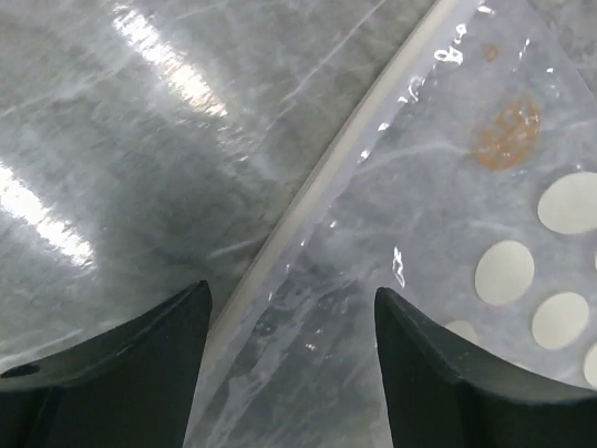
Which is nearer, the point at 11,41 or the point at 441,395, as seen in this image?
the point at 441,395

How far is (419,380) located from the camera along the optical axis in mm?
88

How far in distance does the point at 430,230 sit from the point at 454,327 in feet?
0.153

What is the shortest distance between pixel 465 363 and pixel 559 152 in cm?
14.3

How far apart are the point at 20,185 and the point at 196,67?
6.5 centimetres

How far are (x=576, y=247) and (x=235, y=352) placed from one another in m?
0.161

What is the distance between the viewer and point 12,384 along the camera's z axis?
0.060 meters

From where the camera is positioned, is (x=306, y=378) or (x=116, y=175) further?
(x=306, y=378)

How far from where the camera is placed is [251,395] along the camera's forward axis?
164 millimetres

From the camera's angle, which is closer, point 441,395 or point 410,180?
point 441,395

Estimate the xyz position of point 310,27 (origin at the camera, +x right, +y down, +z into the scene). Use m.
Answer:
(0.004, -0.066, 0.147)

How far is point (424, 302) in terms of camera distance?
7.01 inches

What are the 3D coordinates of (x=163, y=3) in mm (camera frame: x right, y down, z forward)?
(-41, -66, 134)

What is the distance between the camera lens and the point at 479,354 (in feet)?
0.286

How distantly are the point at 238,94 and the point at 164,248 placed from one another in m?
0.057

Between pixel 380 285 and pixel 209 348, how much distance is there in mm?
70

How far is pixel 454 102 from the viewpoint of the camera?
0.166 metres

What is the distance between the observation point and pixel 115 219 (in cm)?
14.1

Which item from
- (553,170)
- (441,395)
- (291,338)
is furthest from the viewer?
(553,170)

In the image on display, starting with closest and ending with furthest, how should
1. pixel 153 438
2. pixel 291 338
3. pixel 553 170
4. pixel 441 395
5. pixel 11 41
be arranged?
1. pixel 441 395
2. pixel 153 438
3. pixel 11 41
4. pixel 291 338
5. pixel 553 170

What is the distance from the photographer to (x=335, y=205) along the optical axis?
16.0 centimetres

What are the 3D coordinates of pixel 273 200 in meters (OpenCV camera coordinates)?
(-0.009, -0.008, 0.154)

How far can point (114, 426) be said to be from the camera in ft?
0.255
